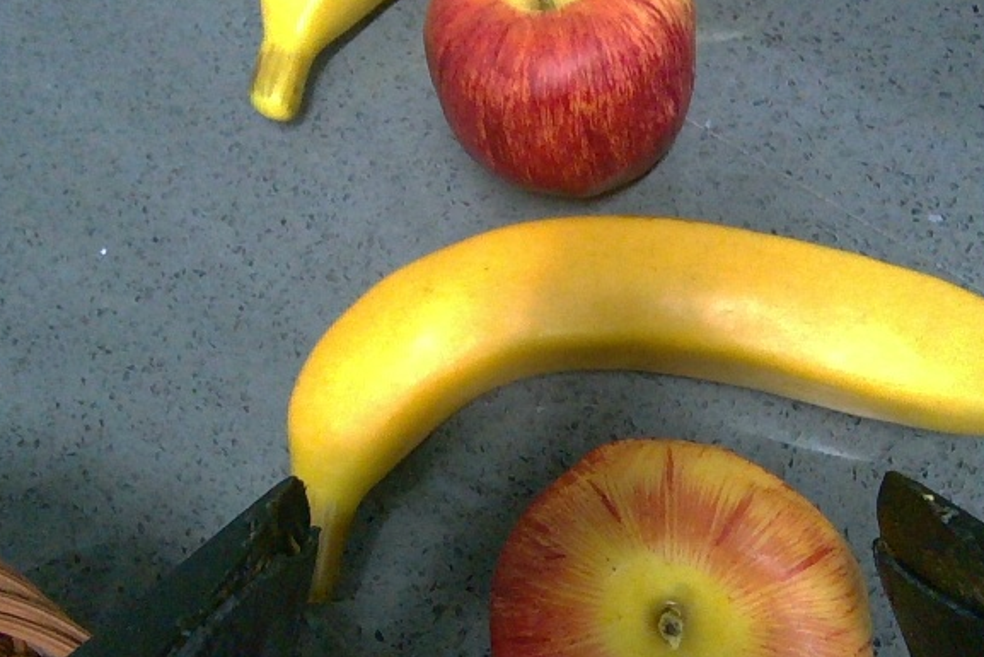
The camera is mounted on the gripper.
<question>What's the end-effector-frame vertical offset between the gripper's line and the wicker basket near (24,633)?</question>
<answer>Just 1.4 inches down.</answer>
<question>What's the depth to the wicker basket?</question>
<answer>4.7 inches or so.</answer>
<question>Tell me the up/down offset of the apple near (679,599) relative to the end effector's line of sight in the wrist image.</question>
<answer>Offset is 0.8 inches down.</answer>
